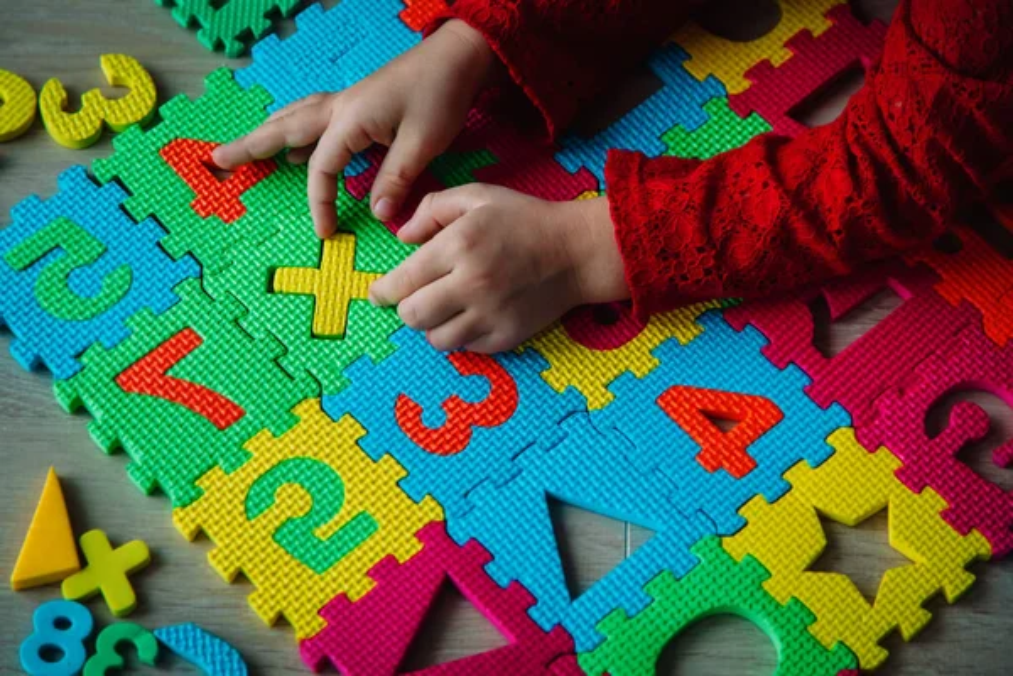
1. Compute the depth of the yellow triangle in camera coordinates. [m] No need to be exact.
I'd estimate 0.81 m.
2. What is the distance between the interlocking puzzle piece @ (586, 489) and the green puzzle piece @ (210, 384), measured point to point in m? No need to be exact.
Roughly 0.18 m in a straight line.
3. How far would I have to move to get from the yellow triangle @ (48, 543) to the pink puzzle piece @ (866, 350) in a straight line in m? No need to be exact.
My estimate is 0.38 m.
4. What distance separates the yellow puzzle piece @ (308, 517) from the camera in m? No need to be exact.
It's 0.81 m away.
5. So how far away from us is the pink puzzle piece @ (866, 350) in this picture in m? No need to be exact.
That's 0.85 m.
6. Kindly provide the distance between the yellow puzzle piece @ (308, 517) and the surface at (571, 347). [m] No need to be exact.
Straight line: 0.15 m.
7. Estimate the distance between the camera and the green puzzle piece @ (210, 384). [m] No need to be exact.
The green puzzle piece @ (210, 384) sits about 0.84 m away.
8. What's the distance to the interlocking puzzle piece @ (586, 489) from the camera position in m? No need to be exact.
It's roughly 0.82 m from the lens.
